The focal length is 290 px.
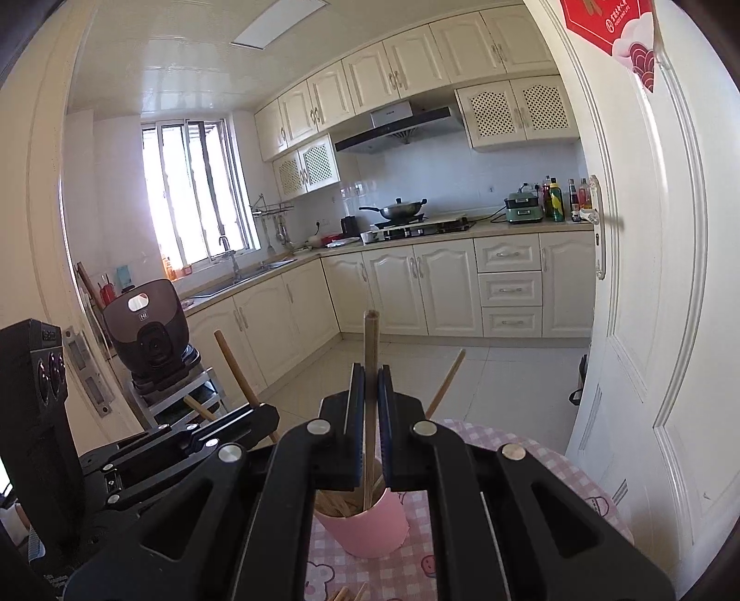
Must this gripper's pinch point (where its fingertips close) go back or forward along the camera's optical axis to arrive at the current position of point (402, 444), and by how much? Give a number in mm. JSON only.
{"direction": "back", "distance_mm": 54}

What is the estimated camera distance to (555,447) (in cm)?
88.7

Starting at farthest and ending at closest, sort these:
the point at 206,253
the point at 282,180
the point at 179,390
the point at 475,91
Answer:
the point at 282,180, the point at 206,253, the point at 475,91, the point at 179,390

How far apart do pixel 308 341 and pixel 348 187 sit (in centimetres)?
141.5

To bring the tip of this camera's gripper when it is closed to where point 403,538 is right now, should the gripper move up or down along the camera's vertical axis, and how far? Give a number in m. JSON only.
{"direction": "down", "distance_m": 0.211}

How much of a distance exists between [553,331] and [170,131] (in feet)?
10.71

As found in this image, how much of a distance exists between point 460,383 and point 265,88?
2.70 m

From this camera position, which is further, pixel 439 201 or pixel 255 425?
pixel 439 201

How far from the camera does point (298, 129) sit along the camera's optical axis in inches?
81.01

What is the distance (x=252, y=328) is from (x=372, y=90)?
5.986 feet

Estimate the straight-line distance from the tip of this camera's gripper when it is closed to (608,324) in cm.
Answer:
68.0

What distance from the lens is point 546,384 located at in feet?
4.14

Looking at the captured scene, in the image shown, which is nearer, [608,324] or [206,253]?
[608,324]

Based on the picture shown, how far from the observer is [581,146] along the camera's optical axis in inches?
48.72

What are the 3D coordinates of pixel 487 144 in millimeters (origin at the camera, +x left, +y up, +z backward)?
(-758, 999, -1519)

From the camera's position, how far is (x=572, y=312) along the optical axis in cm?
139.5

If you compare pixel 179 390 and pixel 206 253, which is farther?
pixel 206 253

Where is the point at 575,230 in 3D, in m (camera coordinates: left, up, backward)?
(-1.124, 0.383, -1.230)

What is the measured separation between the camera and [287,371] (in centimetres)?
193.5

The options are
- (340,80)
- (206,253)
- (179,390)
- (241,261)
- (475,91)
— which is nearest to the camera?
(179,390)

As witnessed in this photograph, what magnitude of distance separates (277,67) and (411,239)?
170.1cm

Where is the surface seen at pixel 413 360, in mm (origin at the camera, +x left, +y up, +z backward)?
(-294, -399, -1872)

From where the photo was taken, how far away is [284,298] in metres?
1.93

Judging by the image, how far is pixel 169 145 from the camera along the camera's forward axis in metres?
1.68

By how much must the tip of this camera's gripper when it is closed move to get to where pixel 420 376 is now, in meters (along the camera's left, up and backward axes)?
(-0.308, -0.421, -1.546)

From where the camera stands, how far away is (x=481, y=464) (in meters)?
0.07

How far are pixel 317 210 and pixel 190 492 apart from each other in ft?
9.51
